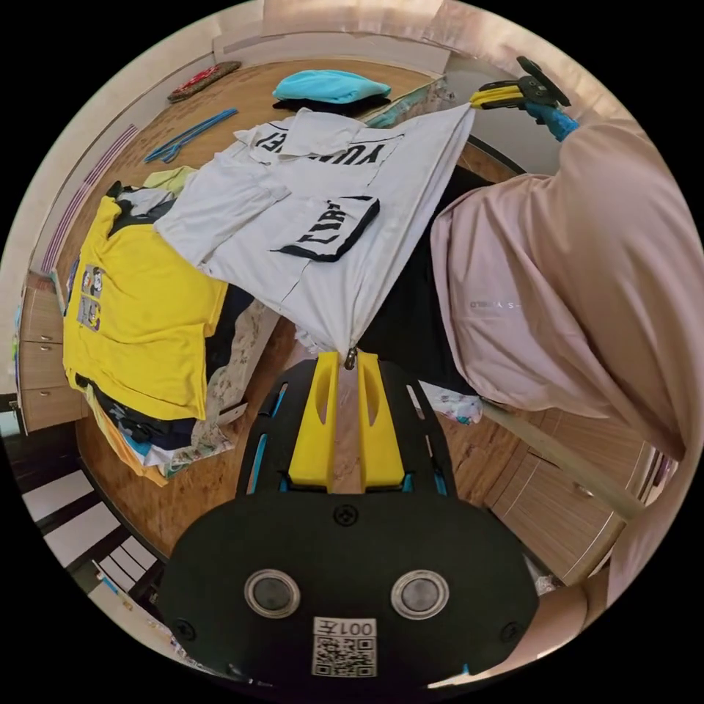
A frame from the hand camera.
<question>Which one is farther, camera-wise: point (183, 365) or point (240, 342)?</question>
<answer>point (240, 342)</answer>
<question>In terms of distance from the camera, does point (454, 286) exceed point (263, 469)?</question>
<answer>yes</answer>
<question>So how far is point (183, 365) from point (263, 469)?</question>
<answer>~15.5 inches</answer>
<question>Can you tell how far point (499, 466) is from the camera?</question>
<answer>~37.5 inches</answer>
